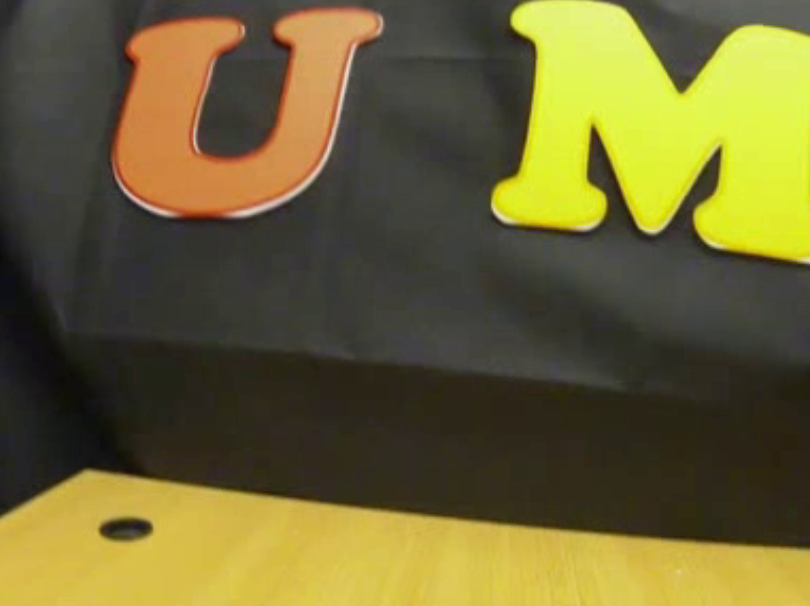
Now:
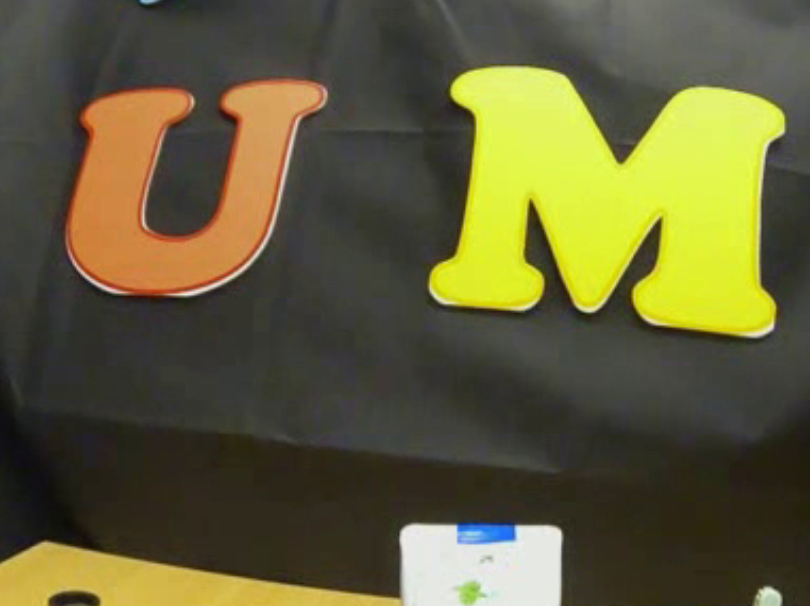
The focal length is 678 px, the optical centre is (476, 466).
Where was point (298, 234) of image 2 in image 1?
[356, 155]
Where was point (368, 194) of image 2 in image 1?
[428, 117]
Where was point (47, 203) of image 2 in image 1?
[93, 129]
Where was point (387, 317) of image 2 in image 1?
[449, 236]
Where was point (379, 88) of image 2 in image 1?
[436, 17]
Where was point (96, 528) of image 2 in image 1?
[143, 455]
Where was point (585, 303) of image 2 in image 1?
[648, 224]
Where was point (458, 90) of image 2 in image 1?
[517, 19]
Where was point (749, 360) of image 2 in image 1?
[807, 285]
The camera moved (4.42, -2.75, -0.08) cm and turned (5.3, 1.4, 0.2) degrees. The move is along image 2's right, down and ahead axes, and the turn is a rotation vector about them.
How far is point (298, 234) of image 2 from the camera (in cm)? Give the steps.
In image 1: (356, 155)
Lens distortion: too large to triangulate
Depth: about 61.4 cm
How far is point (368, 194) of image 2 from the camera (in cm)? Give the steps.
In image 1: (428, 117)
Lens distortion: too large to triangulate
Depth: about 60.9 cm
